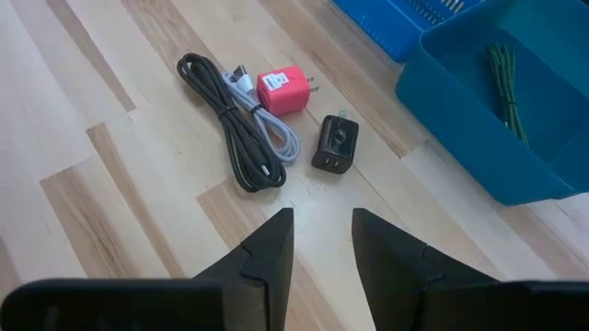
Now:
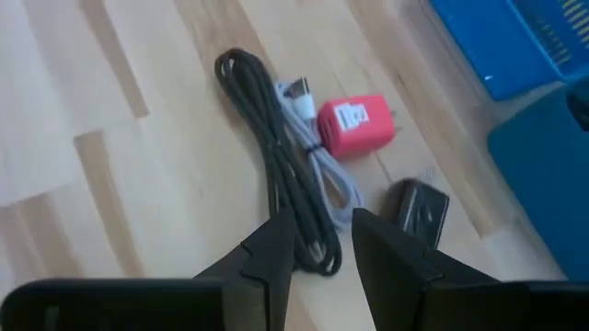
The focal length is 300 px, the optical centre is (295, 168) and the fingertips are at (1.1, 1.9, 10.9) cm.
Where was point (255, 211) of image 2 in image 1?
[220, 159]
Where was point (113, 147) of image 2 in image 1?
[115, 133]
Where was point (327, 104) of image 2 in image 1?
[258, 77]
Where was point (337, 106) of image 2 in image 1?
[264, 76]
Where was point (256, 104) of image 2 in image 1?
[210, 87]
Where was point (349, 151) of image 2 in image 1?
[280, 105]
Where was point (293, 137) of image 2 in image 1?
[239, 104]
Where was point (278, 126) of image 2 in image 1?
[228, 99]
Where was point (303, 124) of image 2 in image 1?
[244, 94]
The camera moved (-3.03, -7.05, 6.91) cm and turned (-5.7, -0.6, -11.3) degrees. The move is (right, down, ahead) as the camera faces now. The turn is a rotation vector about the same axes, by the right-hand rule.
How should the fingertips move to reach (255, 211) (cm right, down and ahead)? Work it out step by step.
Match in image 1: (220, 159)
Lens distortion: small
Corrected for the turn = (220, 159) rotated by (5.7, 0.6, 11.3) degrees = (229, 115)
Disparity in y = 115 − 211 = -96 px
Pixels from centre = 115 − 168 = -53 px
Depth = (focal length × move down − pixels from centre × move ahead) ÷ disparity = (300 × (-7.05) − (-53) × 6.91) ÷ (-96) = (-2115 − (-366.23)) ÷ (-96) = -1748.77 ÷ (-96) = 18.2 cm
Right of the camera = (x − centre x) × depth ÷ focal length = (255 − 295) × 18.2 ÷ 300 = -2.4 cm
Down from the camera = (y − centre y) × depth ÷ focal length = (211 − 168) × 18.2 ÷ 300 = 2.6 cm
Offset = (right, down, depth) − fingertips = (-2.4, 2.6, 18.2) − (1.1, 1.9, 10.9) = (-3.5, 0.7, 7.3) cm
Between the fingers? no
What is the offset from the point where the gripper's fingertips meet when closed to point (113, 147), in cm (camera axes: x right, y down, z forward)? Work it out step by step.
Match in image 1: (115, 133)
Lens distortion: small
Corrected for the turn = (115, 133) rotated by (5.7, 0.6, 11.3) degrees = (129, 68)
Disparity in y = 68 − 147 = -79 px
Pixels from centre = 68 − 168 = -100 px
Depth = (focal length × move down − pixels from centre × move ahead) ÷ disparity = (300 × (-7.05) − (-100) × 6.91) ÷ (-79) = (-2115 − (-691)) ÷ (-79) = -1424 ÷ (-79) = 18.0 cm
Right of the camera = (x − centre x) × depth ÷ focal length = (113 − 295) × 18.0 ÷ 300 = -10.9 cm
Down from the camera = (y − centre y) × depth ÷ focal length = (147 − 168) × 18.0 ÷ 300 = -1.3 cm
Offset = (right, down, depth) − fingertips = (-10.9, -1.3, 18.0) − (1.1, 1.9, 10.9) = (-12.0, -3.2, 7.1) cm
Between the fingers? no
